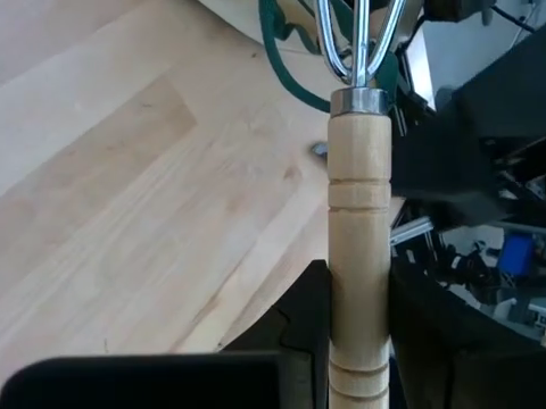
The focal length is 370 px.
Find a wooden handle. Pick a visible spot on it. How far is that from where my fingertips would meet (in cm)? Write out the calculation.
Where the fingertips would meet: pixel (352, 272), depth ≈ 11.0 cm
Wooden handle: pixel (358, 132), depth ≈ 8.7 cm
Forward = object depth - fingertip depth = 8.7 - 11.0 = -2.3 cm
Right of the fingertips ≈ -0.1 cm
Down from the fingertips ≈ -3.7 cm
Distance = √(forward² + right² + down²) = √((-2.3)² + (-0.1)² + (-3.7)²) = 4.4 cm
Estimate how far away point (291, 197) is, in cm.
43.6
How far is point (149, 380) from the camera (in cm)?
3.6
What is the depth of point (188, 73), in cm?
30.5
